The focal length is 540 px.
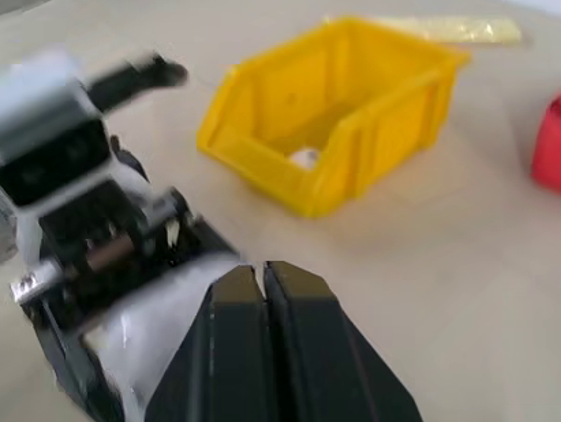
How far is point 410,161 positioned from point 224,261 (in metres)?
0.260

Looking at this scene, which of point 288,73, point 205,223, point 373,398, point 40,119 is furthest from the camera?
point 288,73

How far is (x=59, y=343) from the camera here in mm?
204

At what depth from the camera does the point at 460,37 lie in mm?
599

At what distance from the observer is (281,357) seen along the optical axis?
0.228 feet

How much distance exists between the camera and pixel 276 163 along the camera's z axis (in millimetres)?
370

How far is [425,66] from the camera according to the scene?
44.0 centimetres

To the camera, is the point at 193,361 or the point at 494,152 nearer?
the point at 193,361

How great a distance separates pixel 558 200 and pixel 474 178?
2.33 inches

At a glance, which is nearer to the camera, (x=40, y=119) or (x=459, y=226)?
(x=40, y=119)

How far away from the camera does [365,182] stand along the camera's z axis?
38.2cm

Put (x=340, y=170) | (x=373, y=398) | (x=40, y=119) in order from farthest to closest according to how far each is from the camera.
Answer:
1. (x=340, y=170)
2. (x=40, y=119)
3. (x=373, y=398)

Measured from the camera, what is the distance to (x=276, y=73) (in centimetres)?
42.4

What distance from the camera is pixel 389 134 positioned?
382 millimetres

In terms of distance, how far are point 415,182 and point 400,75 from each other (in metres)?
0.096

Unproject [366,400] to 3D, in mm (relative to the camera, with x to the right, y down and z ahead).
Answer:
(10, 22, 62)

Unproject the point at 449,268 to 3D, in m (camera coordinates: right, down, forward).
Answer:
(0.109, 0.037, 0.355)

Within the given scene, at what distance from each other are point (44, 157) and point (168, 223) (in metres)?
0.056

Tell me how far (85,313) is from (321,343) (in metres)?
0.165

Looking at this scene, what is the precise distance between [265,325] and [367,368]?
0.015 metres

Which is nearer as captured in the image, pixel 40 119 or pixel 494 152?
pixel 40 119

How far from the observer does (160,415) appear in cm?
6.1

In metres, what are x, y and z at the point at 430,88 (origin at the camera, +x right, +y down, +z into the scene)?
(0.105, -0.086, 0.394)
